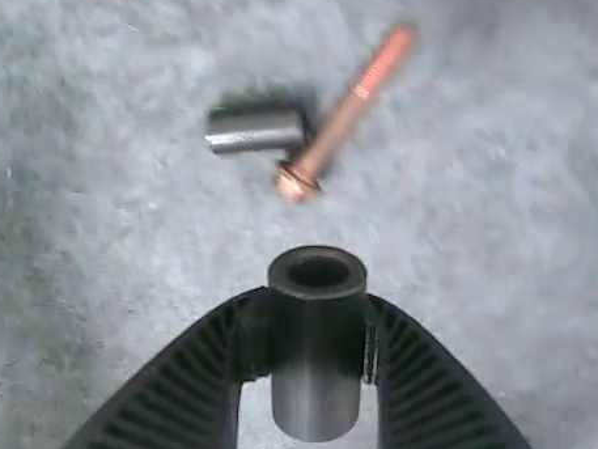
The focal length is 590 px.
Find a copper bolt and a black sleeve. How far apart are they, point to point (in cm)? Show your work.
Copper bolt: at (344, 114), depth: about 20.9 cm
Black sleeve: at (314, 350), depth: about 11.7 cm
Difference across the image: about 6.2 cm
Depth difference = 20.9 - 11.7 = 9.2 cm
Total distance = sqrt(difference across the image^2 + depth difference^2) = sqrt(6.2^2 + 9.2^2) = 11.1 cm
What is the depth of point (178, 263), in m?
0.246
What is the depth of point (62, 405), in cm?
27.4
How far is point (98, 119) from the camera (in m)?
0.226
